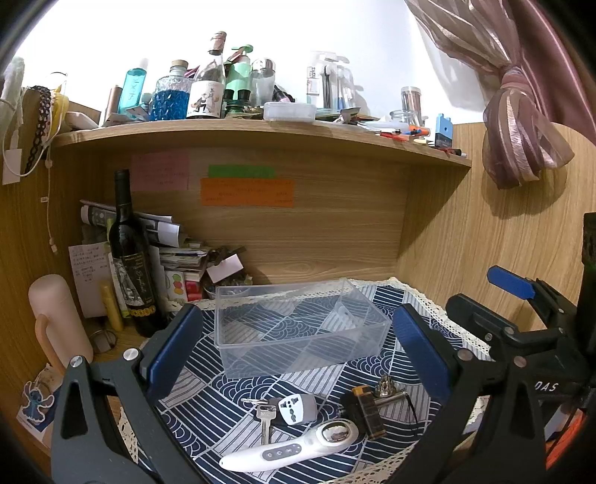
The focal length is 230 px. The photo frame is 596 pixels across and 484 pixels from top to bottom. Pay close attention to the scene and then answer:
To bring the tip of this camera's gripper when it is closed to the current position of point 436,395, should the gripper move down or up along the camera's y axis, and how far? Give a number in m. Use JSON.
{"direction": "down", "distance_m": 0.024}

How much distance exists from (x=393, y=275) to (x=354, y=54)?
2.099 feet

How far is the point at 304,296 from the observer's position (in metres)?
0.473

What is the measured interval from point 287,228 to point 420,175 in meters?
0.363

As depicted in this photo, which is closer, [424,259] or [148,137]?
[148,137]

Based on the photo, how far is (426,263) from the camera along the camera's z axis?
1.630 feet

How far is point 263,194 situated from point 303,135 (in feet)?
0.761

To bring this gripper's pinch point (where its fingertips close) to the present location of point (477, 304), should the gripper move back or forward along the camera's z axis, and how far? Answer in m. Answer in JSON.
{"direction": "back", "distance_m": 0.028}

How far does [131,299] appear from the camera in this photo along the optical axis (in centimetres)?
29.5

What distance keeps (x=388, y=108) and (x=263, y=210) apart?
1.416ft

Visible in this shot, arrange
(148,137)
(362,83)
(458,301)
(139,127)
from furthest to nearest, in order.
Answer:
(362,83), (148,137), (139,127), (458,301)

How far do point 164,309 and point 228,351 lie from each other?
8.39 inches

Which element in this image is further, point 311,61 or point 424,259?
point 424,259

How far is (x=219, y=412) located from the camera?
0.697 ft

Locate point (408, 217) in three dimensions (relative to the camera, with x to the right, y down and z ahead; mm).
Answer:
(299, -63, 564)

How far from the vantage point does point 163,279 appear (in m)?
0.366

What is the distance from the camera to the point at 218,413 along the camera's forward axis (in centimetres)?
21.2

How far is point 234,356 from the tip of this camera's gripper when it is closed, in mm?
187

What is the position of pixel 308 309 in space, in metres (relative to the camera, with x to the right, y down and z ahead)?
(0.022, 0.145, 0.466)

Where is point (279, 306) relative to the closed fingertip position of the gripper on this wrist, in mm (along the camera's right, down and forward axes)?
(-37, 104, 336)

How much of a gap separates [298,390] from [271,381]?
4.0 cm

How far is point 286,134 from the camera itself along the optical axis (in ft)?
0.914

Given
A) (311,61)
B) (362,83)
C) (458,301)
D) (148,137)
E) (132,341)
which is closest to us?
(458,301)

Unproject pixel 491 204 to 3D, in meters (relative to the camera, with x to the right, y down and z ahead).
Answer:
(0.360, -0.066, 0.309)

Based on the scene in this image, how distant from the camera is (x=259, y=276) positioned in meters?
0.543

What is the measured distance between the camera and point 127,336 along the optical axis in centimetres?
30.9

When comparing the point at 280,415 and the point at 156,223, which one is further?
the point at 156,223
